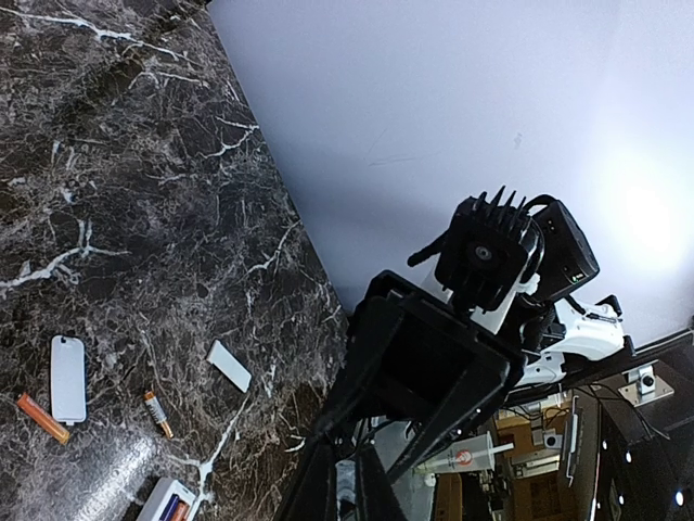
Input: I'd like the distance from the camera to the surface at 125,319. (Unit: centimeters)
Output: Around 27.1 cm
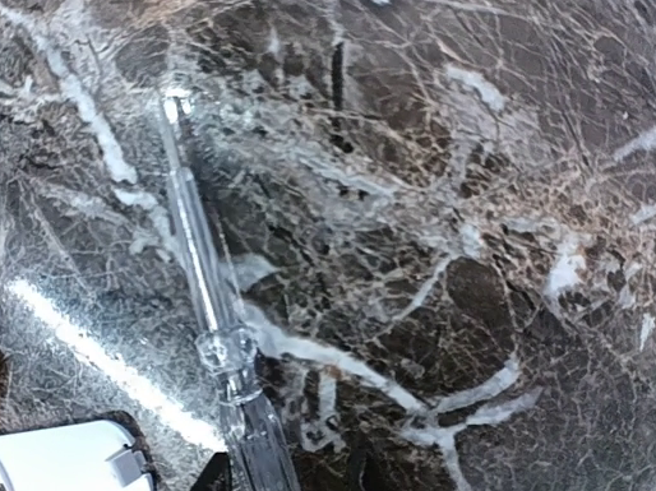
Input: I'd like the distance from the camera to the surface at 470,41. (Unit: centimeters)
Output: Around 9.2 cm
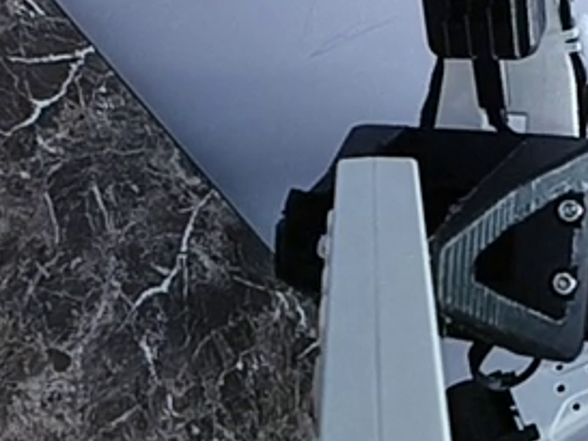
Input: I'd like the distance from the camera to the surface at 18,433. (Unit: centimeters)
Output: Around 37.2 cm
